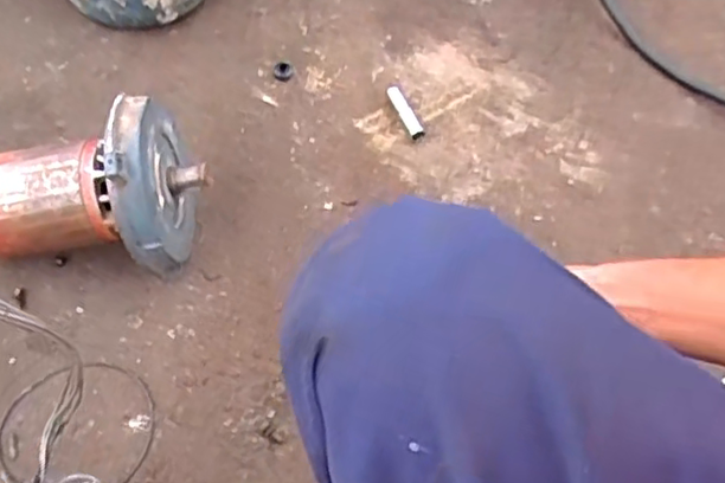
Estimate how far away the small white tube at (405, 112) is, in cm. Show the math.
Edges: (389, 86), (419, 138)
True size ≈ 7.7 cm
Size in the image = √((419 − 389)² + (138 − 86)²) = 60 px
Focal length ≈ 760 px
Distance from the camera = focal length × true size / size in the image = 760 × 7.7 / 60 = 97.5 cm
